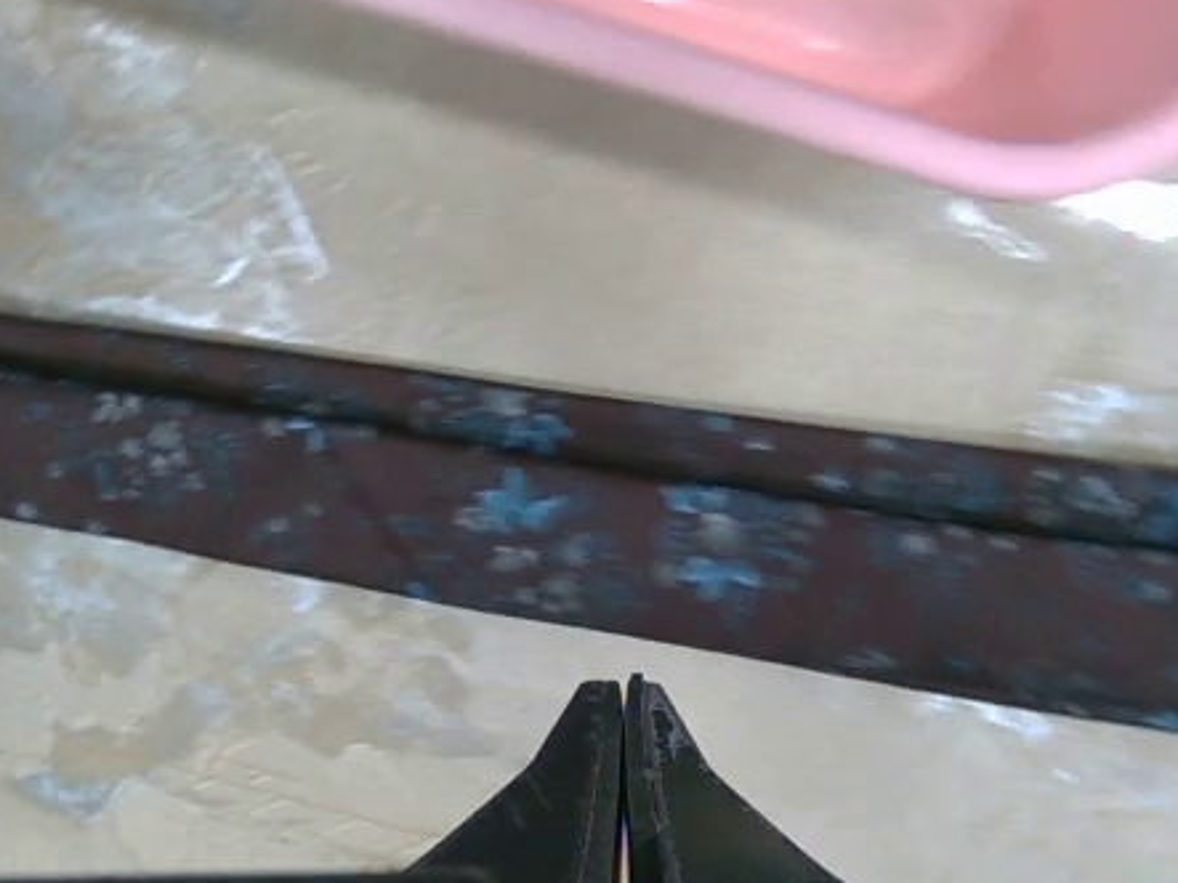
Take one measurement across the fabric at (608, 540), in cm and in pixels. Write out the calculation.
Physical size ≈ 4.3 cm
Endpoints: (597, 628), (626, 402)
Size in pixels = √((626 - 597)² + (628 - 402)²) = 228 px
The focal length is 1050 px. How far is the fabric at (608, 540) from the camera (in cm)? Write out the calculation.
Depth = focal length · physical size / size in pixels = 1050 · 4.3 / 228 = 19.8 cm
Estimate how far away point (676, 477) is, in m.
0.197
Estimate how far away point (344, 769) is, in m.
0.229
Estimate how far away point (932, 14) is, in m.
0.168
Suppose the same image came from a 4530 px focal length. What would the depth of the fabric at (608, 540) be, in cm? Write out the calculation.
Depth = focal length · physical size / size in pixels = 4530 · 4.3 / 228 = 85.4 cm
